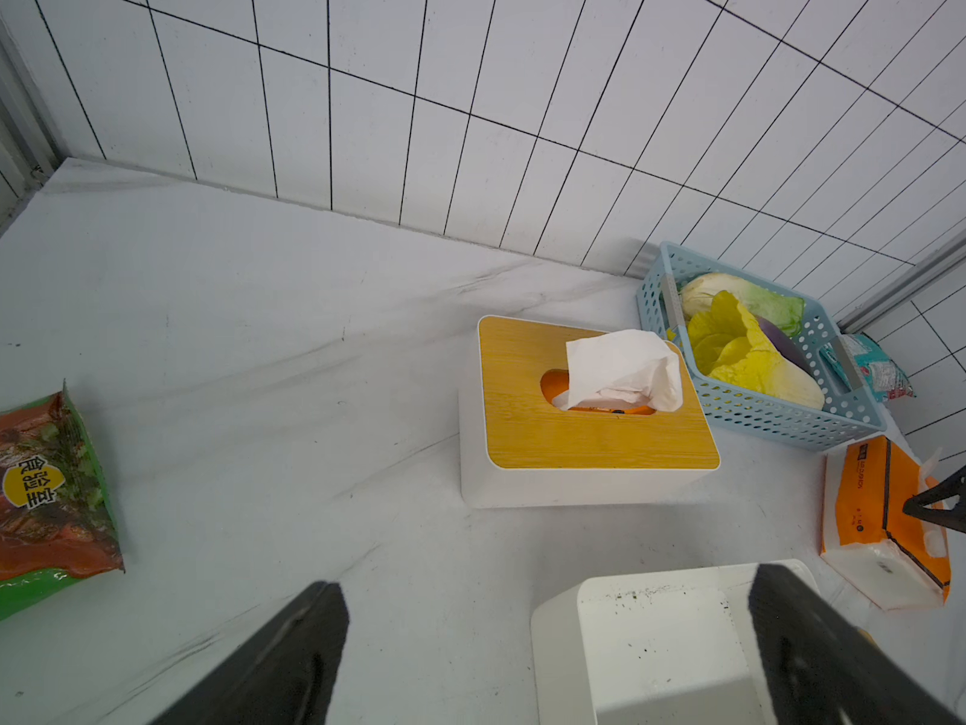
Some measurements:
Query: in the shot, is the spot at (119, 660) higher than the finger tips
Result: no
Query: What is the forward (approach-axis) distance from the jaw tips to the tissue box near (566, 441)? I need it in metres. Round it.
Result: 0.19m
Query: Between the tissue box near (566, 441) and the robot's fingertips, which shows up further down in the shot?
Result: the robot's fingertips
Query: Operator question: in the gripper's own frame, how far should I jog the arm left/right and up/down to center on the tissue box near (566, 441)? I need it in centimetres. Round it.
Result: right by 3cm / down by 10cm
